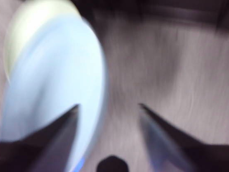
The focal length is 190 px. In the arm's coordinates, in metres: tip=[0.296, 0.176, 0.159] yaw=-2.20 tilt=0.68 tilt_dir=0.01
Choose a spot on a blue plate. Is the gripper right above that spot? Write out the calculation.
Blue plate: at (57, 93)
Where the gripper would land: (155, 105)
Offset right in the picture ≈ -0.102 m
Offset up in the picture ≈ 0.014 m
Picture right, in the arm's axes = (cos(yaw), sin(yaw)) = (cos(-2.20), sin(-2.20)) = (-0.589, -0.808)
Picture up, in the arm's axes = (-sin(yaw), cos(yaw)) = (0.808, -0.589)
Move = offset right × picture right + offset up × picture up = -0.102 × (-0.589, -0.808) + 0.014 × (0.808, -0.589) = (0.071, 0.074) m
Target = tip + move = (0.296, 0.176) + (0.071, 0.074) = (0.367, 0.250) m
Distance to move = √(0.071² + 0.074²) = 0.103 m
Lined up (within 0.02 m)? 0.103 ≥ 0.02, so no
